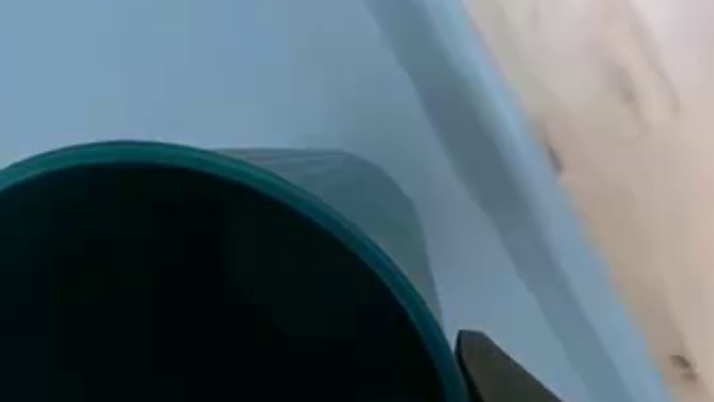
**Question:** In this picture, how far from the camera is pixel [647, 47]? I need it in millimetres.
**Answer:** 206 millimetres

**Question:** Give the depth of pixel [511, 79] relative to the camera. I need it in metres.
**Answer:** 0.213 metres

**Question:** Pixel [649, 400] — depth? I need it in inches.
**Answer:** 7.9 inches

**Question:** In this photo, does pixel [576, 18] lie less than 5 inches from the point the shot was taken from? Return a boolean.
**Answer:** False

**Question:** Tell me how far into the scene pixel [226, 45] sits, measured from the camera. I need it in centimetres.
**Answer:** 22.8 centimetres

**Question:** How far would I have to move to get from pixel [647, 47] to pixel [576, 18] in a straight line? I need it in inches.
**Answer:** 0.9 inches

